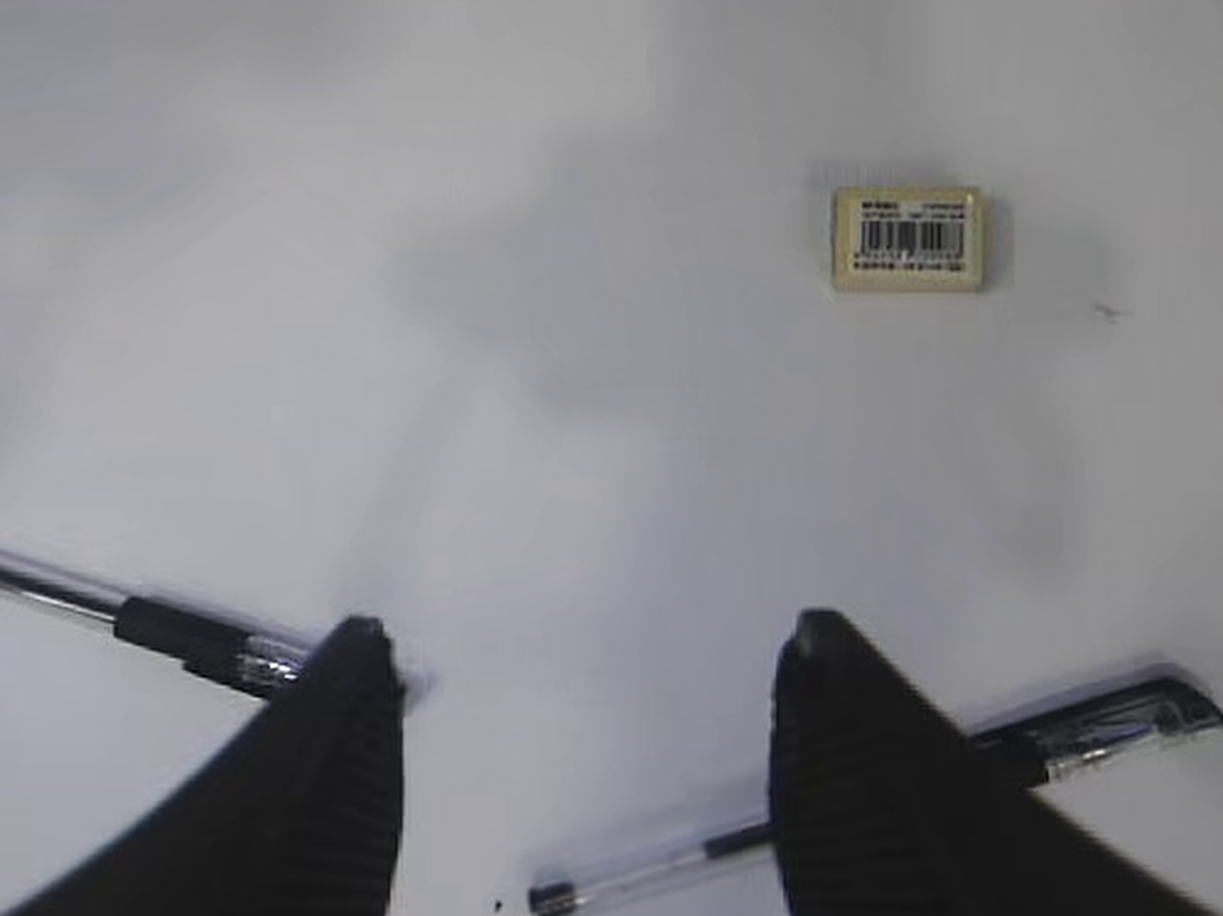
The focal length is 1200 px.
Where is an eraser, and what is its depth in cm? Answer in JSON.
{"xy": [904, 239], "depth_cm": 27.1}
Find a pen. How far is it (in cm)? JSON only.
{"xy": [1155, 713], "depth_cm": 25.6}
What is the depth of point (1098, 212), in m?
0.28
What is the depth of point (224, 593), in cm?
28.4
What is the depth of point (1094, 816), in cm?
25.9
